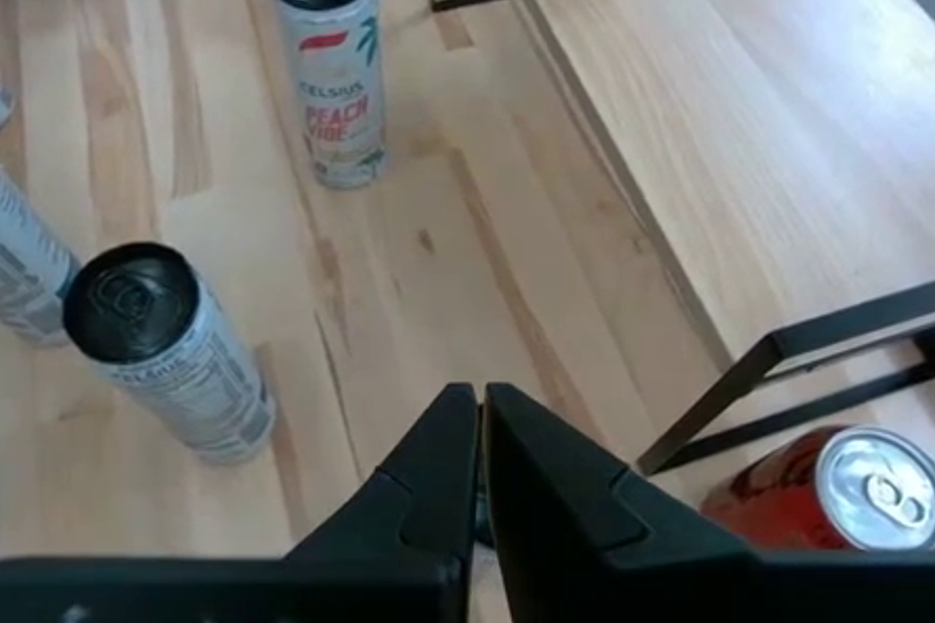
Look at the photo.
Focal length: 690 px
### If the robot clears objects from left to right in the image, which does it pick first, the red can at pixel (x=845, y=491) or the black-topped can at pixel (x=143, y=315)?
The black-topped can.

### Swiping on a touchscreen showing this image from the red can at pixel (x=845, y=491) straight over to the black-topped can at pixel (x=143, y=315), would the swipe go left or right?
Left.

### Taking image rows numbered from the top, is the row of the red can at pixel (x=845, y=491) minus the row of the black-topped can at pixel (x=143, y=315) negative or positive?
Positive.

